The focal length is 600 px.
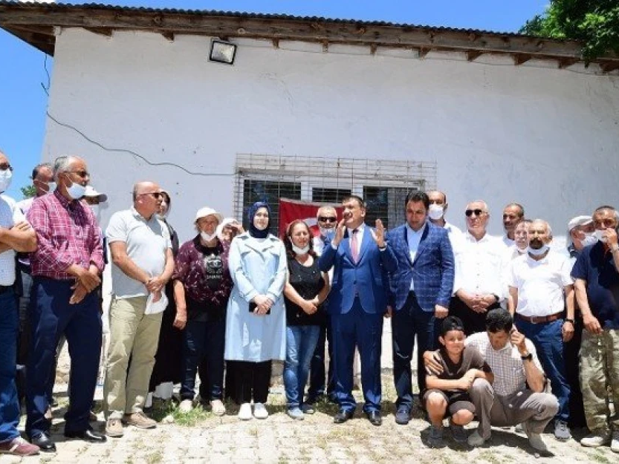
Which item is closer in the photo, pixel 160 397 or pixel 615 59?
pixel 160 397

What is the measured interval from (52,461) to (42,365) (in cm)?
67

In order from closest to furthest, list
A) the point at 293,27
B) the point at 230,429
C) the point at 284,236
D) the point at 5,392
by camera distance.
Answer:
the point at 5,392 < the point at 230,429 < the point at 284,236 < the point at 293,27

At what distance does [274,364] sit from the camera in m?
7.08

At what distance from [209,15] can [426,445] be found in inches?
227

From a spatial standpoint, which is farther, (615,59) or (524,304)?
(615,59)

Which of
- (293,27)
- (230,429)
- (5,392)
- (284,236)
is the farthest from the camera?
(293,27)

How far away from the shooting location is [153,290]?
193 inches

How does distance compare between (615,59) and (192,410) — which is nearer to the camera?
(192,410)

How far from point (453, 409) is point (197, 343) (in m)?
2.37

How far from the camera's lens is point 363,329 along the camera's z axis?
538cm

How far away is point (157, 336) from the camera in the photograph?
200 inches

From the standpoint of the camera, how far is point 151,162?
26.0 ft

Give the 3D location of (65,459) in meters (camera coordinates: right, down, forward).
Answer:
(-1.67, 1.56, 4.16)

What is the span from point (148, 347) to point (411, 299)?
7.50ft

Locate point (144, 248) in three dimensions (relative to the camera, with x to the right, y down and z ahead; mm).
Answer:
(-1350, 134, 4963)

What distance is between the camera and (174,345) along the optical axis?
5723 mm

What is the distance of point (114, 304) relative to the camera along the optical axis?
4.88 m

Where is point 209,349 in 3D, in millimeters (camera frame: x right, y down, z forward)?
(-931, 1099, 5655)

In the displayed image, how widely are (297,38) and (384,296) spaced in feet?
13.3

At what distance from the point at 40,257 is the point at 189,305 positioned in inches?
61.8

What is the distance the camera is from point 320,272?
5.74 m

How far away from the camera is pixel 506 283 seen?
18.0 feet
